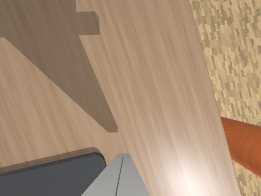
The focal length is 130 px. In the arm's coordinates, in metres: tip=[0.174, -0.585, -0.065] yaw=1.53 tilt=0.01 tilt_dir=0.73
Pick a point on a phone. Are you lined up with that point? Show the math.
Phone: at (40, 188)
Where the gripper would land: (125, 146)
Gap right in the image ≈ -0.091 m
Gap up in the image ≈ -0.043 m
Image right, in the arm's axes = (cos(yaw), sin(yaw)) = (cos(1.53), sin(1.53)) = (0.041, 0.999)
Image up, in the arm's axes = (-sin(yaw), cos(yaw)) = (-0.999, 0.041)
Move = gap right × image right + gap up × image up = -0.091 × (0.041, 0.999) + (-0.043) × (-0.999, 0.041) = (0.039, -0.093) m
New position = tip + move = (0.174, -0.585) + (0.039, -0.093) = (0.213, -0.678) m
Distance to move = √(0.039² + (-0.093)²) = 0.101 m
Lined up (within 0.02 m)? 0.101 ≥ 0.02, so no
